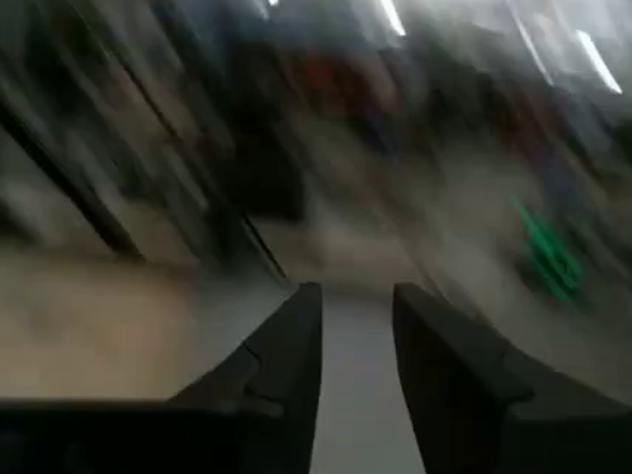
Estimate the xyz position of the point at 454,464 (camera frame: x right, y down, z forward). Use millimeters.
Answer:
(20, 33, 70)

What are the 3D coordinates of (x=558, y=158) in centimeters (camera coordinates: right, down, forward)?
(32.6, -10.5, 65.0)

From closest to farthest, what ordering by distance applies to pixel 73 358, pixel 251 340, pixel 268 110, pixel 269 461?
pixel 269 461 < pixel 251 340 < pixel 73 358 < pixel 268 110

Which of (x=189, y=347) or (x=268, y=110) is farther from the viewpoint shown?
(x=268, y=110)

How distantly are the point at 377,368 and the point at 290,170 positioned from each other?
0.897 ft

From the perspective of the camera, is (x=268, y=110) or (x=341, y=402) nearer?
(x=341, y=402)

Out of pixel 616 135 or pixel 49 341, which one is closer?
pixel 49 341

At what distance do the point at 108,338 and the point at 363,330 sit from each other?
0.301 m

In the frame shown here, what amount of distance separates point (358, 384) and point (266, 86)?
37.5cm

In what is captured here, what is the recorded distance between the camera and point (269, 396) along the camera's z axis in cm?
6.2

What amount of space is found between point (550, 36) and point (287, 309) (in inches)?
26.03

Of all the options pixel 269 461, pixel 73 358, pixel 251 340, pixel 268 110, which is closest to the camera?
pixel 269 461

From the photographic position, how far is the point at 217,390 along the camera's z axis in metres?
0.062

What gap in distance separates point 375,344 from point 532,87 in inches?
15.30

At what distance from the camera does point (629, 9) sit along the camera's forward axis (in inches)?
24.13

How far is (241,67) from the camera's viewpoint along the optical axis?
0.597 m

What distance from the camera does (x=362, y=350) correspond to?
57.3cm

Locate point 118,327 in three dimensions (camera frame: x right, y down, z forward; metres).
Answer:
(-0.213, 0.097, 0.513)

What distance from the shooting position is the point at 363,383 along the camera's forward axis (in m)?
0.522

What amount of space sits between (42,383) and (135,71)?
1.214ft

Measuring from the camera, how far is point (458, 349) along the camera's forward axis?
7.7cm

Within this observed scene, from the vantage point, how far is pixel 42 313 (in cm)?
50.3

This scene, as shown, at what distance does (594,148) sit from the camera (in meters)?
0.647
